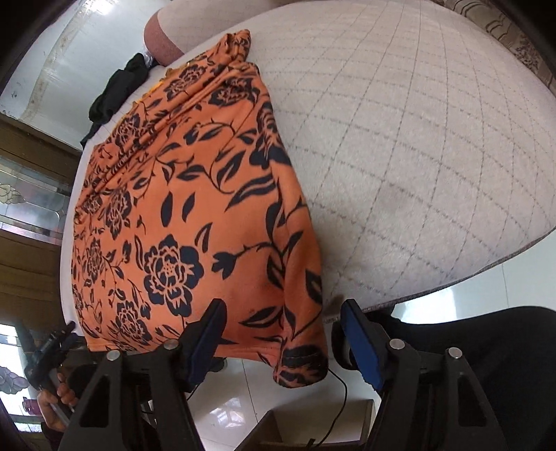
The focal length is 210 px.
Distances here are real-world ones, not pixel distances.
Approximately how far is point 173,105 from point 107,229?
19.3cm

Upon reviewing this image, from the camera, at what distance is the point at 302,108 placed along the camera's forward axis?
0.158 metres

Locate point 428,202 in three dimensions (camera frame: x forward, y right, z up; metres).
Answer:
(0.112, 0.096, 0.026)

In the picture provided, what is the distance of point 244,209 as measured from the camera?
147 millimetres

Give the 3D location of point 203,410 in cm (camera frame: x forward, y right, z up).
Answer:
(61.1, -31.3, -67.2)

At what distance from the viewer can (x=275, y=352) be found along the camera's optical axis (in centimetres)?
15.8

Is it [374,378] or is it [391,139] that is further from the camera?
[391,139]

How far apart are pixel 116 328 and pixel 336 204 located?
11.81 inches

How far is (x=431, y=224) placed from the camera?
0.367ft

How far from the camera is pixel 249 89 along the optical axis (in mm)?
175

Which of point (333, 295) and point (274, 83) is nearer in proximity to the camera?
point (333, 295)

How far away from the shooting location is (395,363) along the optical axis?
0.061m

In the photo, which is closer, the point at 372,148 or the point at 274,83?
the point at 372,148

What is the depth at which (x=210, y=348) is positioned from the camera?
0.085 metres

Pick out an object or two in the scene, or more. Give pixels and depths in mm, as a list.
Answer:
- pale quilted bed [417, 145]: 116 mm

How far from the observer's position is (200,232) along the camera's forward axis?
0.520 feet

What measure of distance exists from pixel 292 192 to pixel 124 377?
0.136 metres

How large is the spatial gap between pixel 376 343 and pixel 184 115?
301 millimetres
